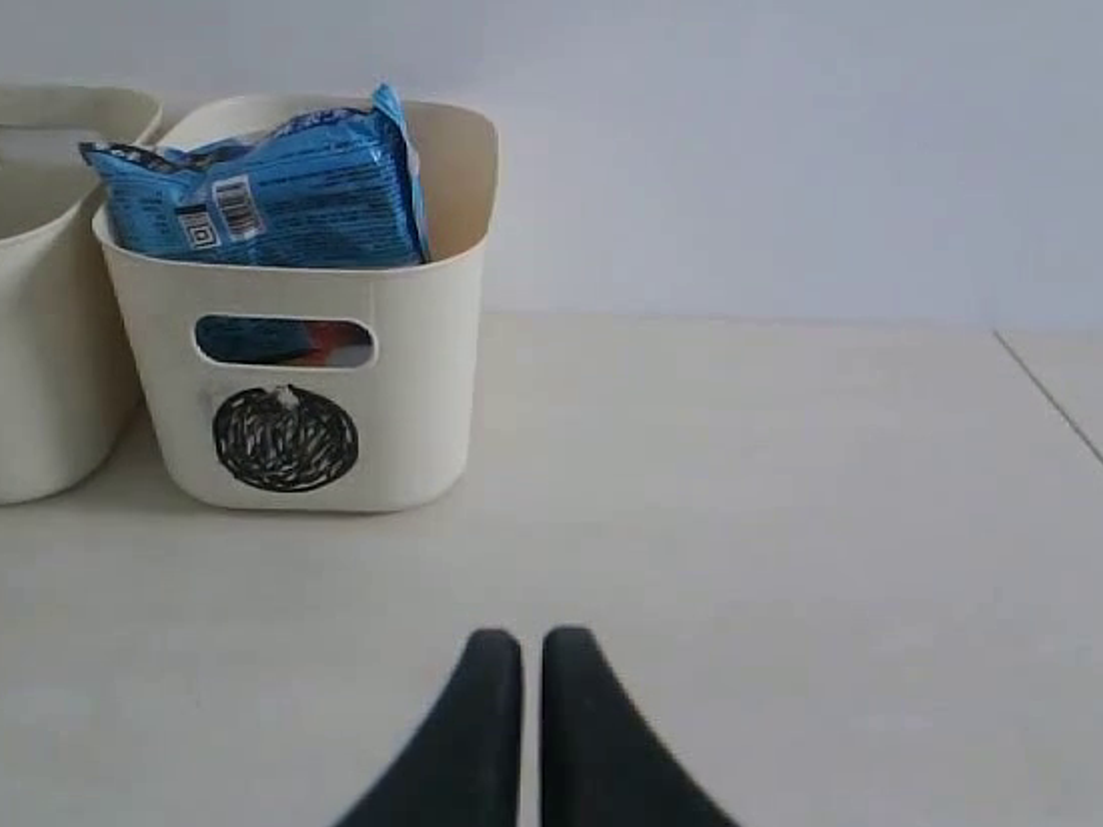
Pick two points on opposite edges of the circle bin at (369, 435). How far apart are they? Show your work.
True span ≈ 16.2 cm
Edge pixels: (143, 384), (479, 284)
Span in pixels = √((479 - 143)² + (384 - 284)²) = 351 px
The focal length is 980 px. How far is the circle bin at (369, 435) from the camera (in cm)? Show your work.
Depth = focal length × true span / span in pixels = 980 × 16.2 / 351 = 45.2 cm
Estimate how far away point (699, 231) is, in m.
0.657
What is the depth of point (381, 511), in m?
0.496
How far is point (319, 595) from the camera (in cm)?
45.3
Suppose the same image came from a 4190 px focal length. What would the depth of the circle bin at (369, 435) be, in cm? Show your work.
Depth = focal length × true span / span in pixels = 4190 × 16.2 / 351 = 193.4 cm
